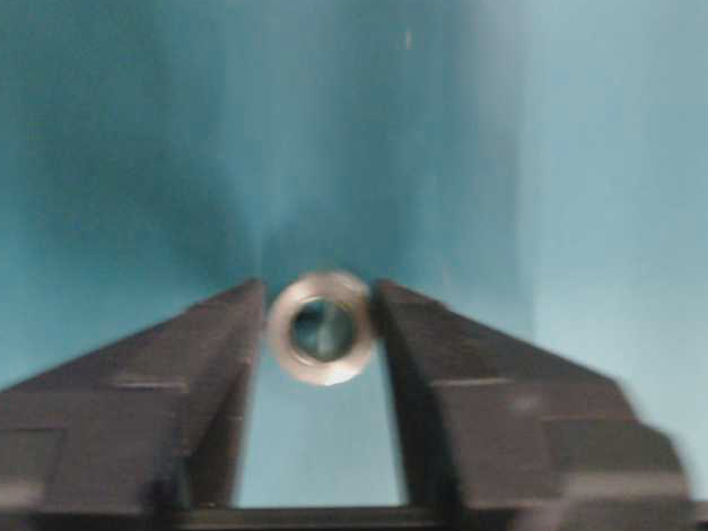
depth at the washer at column 320, row 329 (millimetres): 165
pixel column 435, row 220 camera distance (millimetres): 149
d(pixel column 375, row 62, the washer at column 320, row 329) (millimetres): 60
